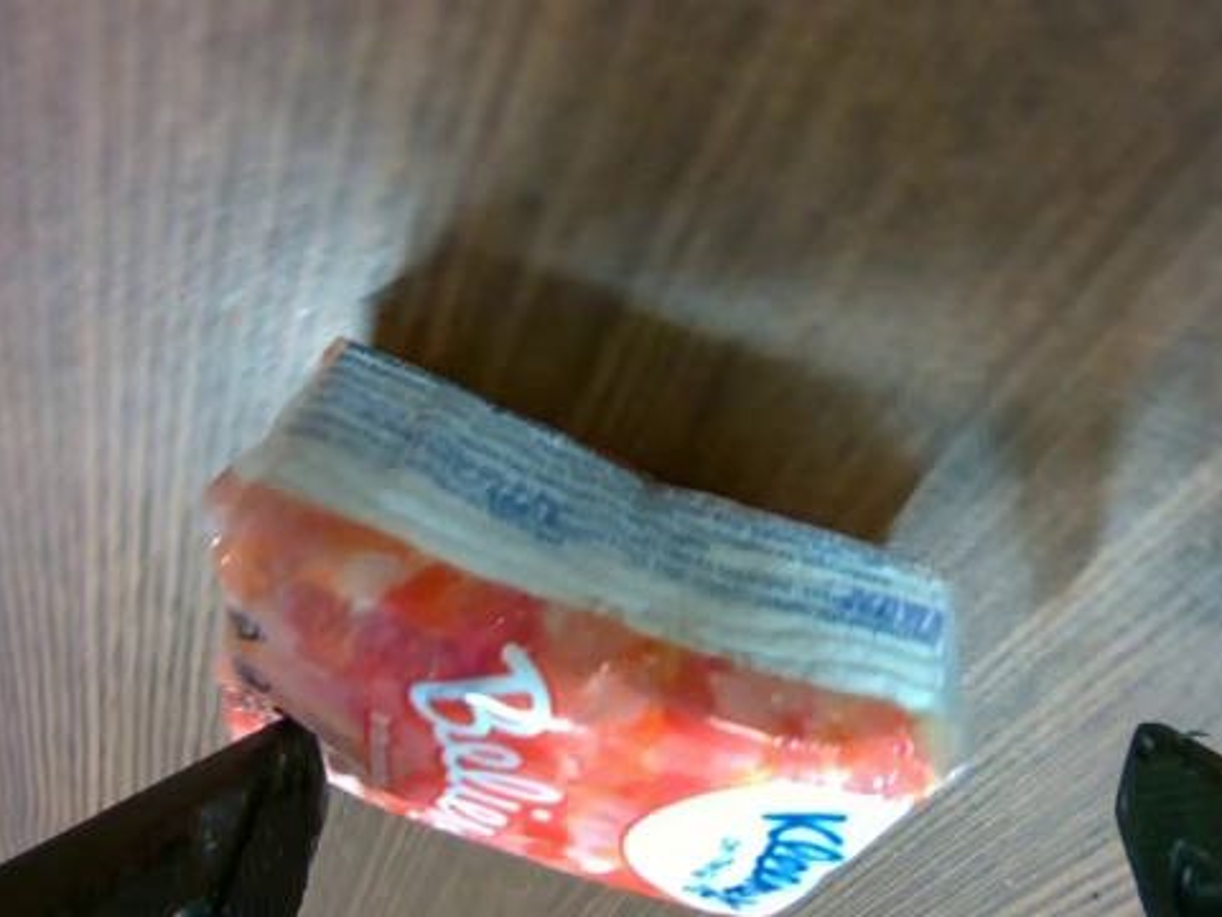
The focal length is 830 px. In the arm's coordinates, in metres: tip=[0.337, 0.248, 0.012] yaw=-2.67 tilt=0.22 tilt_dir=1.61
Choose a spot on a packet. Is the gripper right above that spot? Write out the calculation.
Packet: at (609, 671)
Where the gripper would land: (721, 759)
Error right in the image ≈ -0.010 m
Error up in the image ≈ 0.025 m
Image right, in the arm's axes = (cos(yaw), sin(yaw)) = (cos(-2.67), sin(-2.67)) = (-0.891, -0.454)
Image up, in the arm's axes = (-sin(yaw), cos(yaw)) = (0.454, -0.891)
Move = error right × image right + error up × image up = -0.010 × (-0.891, -0.454) + 0.025 × (0.454, -0.891) = (0.020, -0.018) m
Target = tip + move = (0.337, 0.248) + (0.020, -0.018) = (0.357, 0.230) m
Length of the move = √(0.020² + (-0.018)²) = 0.027 m
Lined up (within 0.02 m)? 0.027 ≥ 0.02, so no
